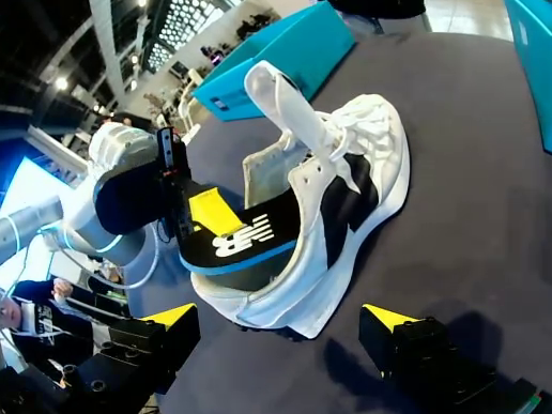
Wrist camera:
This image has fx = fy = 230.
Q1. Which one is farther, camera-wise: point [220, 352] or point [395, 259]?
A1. Point [220, 352]

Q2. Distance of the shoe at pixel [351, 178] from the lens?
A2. About 178 mm

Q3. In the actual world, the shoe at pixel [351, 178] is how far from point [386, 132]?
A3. About 66 mm

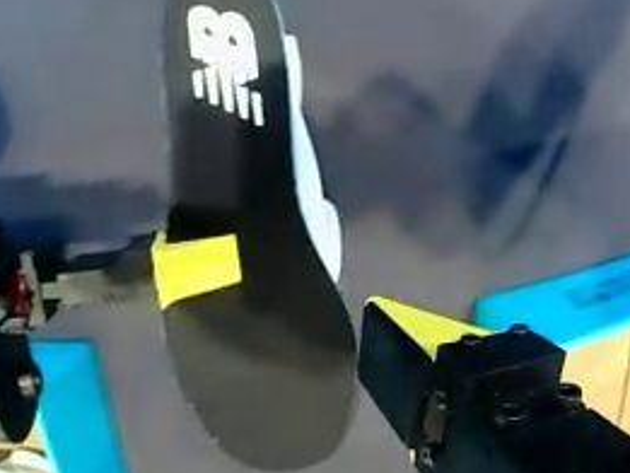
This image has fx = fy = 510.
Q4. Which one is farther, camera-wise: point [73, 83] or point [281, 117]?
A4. Point [73, 83]

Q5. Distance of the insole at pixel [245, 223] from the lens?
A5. About 225 mm

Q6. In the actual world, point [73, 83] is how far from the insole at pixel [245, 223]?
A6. About 357 mm

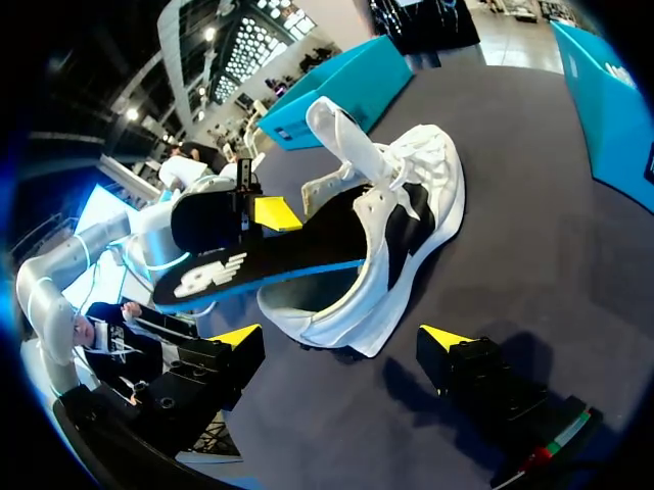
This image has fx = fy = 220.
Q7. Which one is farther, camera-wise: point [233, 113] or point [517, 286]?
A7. Point [233, 113]

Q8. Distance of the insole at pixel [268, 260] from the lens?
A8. About 127 mm

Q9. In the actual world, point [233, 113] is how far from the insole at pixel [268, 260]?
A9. About 7870 mm

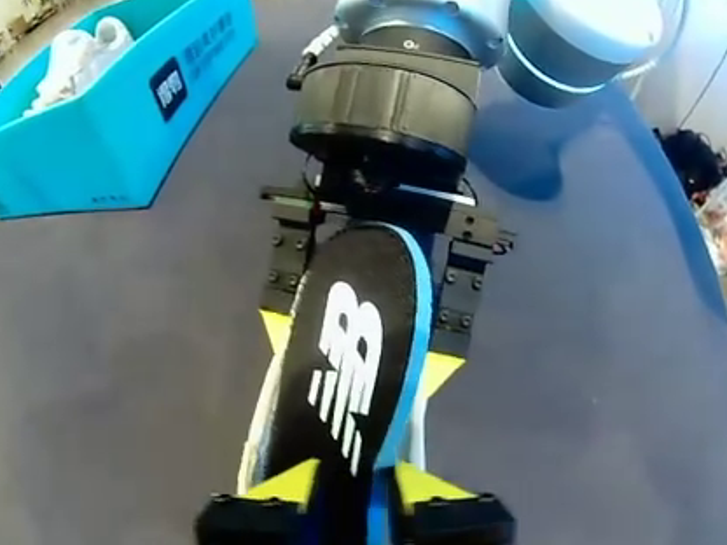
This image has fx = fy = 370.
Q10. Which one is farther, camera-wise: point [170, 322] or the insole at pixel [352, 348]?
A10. Point [170, 322]

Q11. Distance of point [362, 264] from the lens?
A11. About 134 mm

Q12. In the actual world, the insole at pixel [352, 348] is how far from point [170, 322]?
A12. About 195 mm

